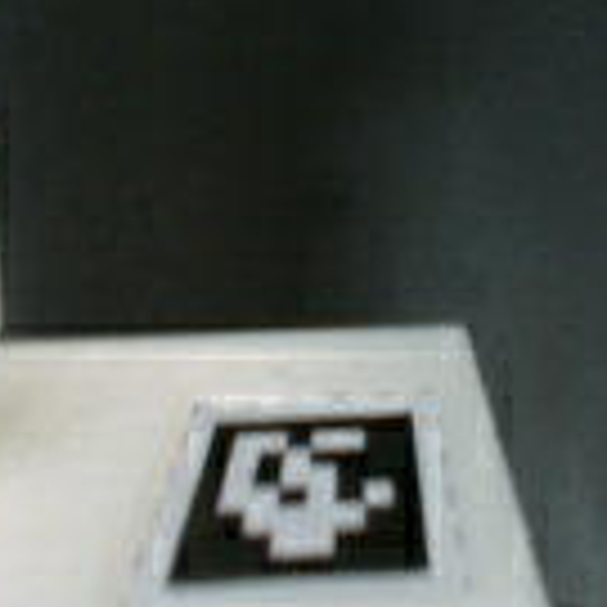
estimated depth of the surface at [316, 38]:
12 cm.
the surface at [469, 281] depth value:
13 cm.
the surface at [469, 281] / the surface at [65, 51] distance:
7 cm.
the surface at [397, 96]–the surface at [456, 38] distance:
1 cm.
spatial distance the surface at [555, 343] to the surface at [110, 92]:
8 cm.
